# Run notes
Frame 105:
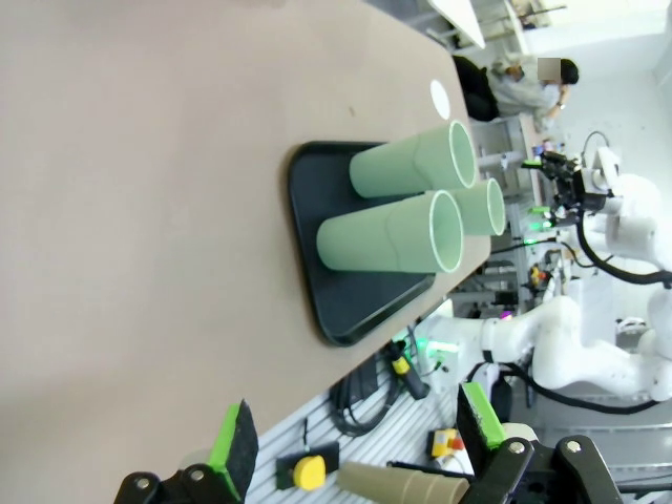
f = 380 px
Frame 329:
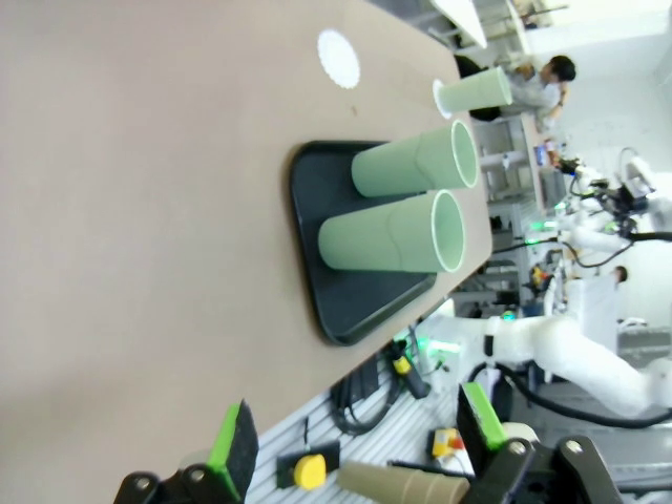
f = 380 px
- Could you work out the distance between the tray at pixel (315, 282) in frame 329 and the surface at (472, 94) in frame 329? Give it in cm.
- 58.2 cm
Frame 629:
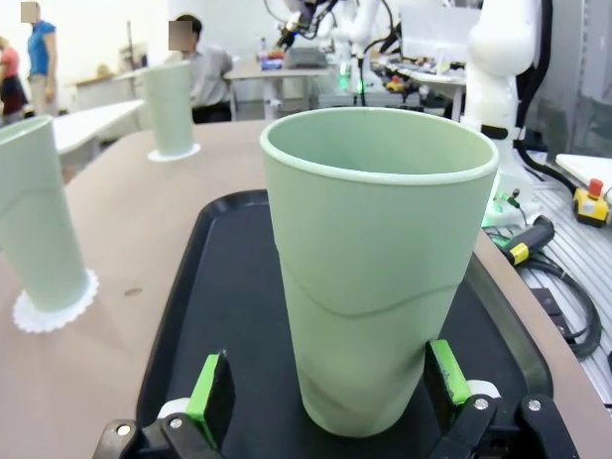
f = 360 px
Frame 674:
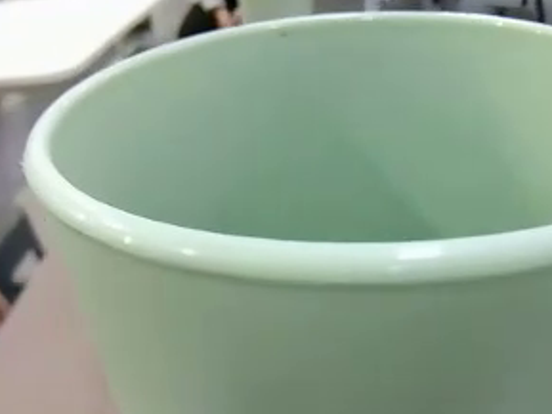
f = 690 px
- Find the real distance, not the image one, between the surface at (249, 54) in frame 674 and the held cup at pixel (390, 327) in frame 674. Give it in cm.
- 6.6 cm
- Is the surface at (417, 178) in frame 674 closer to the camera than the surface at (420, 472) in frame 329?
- yes
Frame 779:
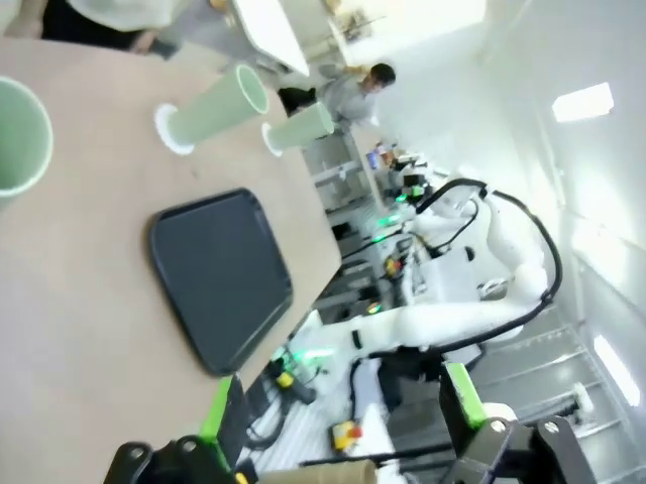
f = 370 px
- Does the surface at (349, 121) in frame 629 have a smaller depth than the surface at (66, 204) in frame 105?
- yes
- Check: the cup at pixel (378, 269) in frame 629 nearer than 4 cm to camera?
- no
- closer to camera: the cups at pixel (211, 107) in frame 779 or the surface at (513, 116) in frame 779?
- the cups at pixel (211, 107) in frame 779
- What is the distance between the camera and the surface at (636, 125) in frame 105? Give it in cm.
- 339.2 cm
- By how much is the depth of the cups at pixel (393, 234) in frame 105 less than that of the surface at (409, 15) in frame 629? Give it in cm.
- 144.9 cm
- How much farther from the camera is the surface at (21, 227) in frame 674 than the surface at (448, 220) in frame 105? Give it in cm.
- 124.3 cm
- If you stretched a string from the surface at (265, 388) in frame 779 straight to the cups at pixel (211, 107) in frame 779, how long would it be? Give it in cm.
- 64.3 cm
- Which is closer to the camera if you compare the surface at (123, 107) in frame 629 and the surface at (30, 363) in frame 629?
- the surface at (30, 363) in frame 629
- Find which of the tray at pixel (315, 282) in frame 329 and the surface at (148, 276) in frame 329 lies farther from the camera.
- the tray at pixel (315, 282) in frame 329
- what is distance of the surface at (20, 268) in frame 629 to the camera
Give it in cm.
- 23.3 cm
